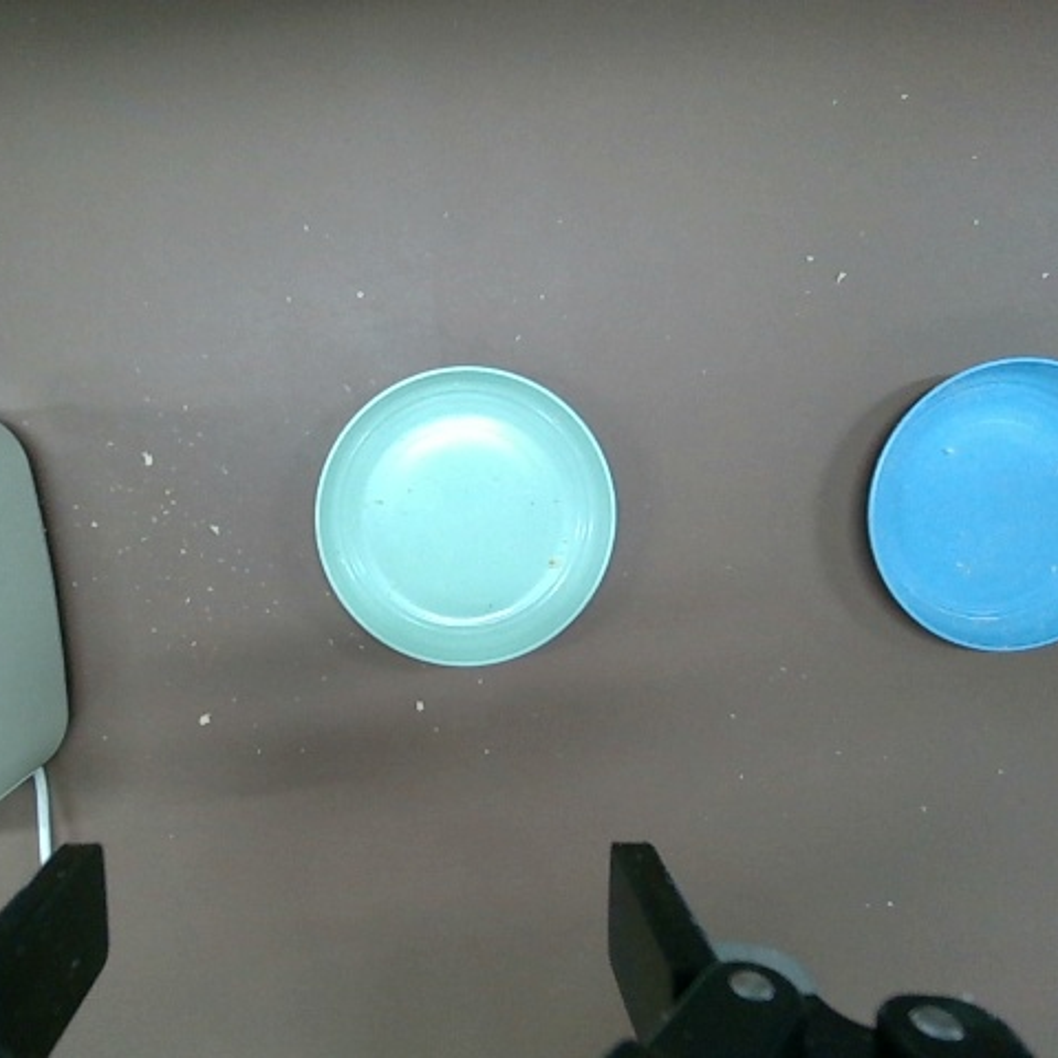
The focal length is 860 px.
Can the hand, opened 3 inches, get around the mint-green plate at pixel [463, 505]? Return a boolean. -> False
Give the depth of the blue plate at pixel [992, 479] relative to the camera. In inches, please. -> Around 22.8 inches.
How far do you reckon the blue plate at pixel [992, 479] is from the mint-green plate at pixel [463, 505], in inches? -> Around 14.3 inches.
